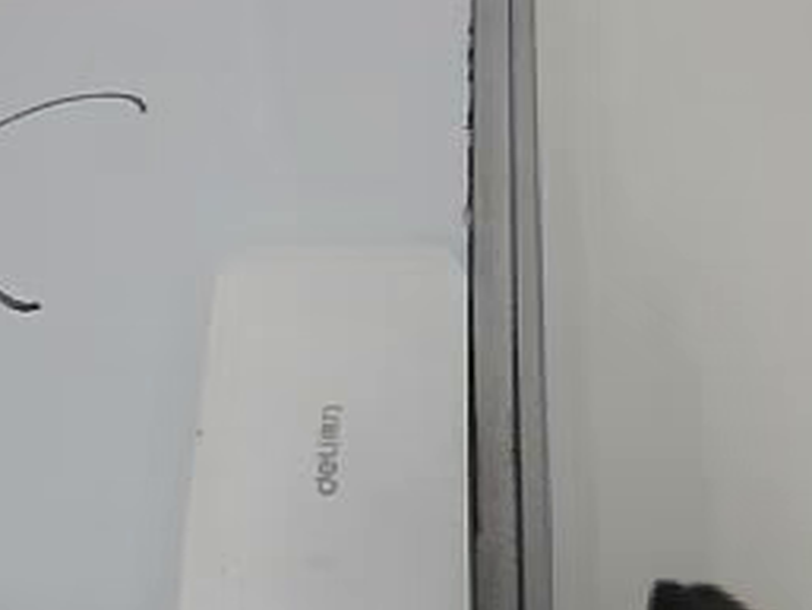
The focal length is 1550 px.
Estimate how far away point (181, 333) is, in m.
0.397
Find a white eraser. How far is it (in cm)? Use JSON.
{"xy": [330, 523], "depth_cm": 35.8}
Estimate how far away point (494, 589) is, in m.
0.350
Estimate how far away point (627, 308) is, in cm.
40.0
